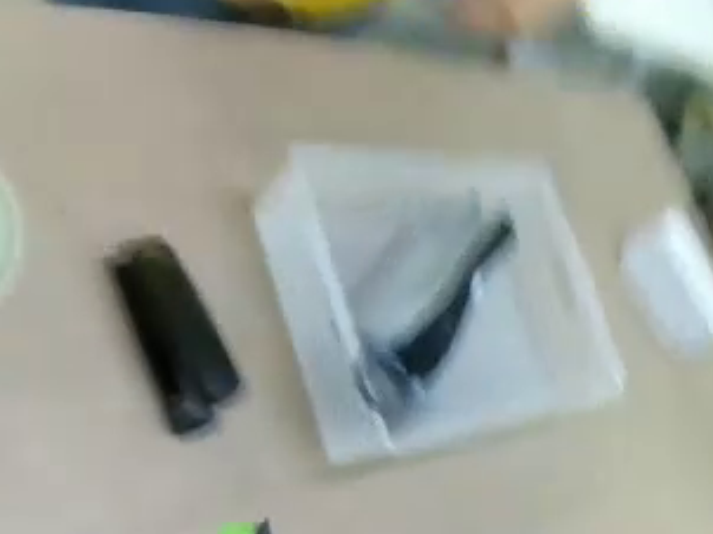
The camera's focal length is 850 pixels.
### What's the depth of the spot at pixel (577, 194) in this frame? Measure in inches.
36.9 inches

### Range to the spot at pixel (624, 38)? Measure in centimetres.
128.1 centimetres

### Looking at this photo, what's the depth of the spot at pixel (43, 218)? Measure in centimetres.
52.7 centimetres

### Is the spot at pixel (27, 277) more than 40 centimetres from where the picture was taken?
Yes

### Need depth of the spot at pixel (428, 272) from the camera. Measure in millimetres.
717 millimetres

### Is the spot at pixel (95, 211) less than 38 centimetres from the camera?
No

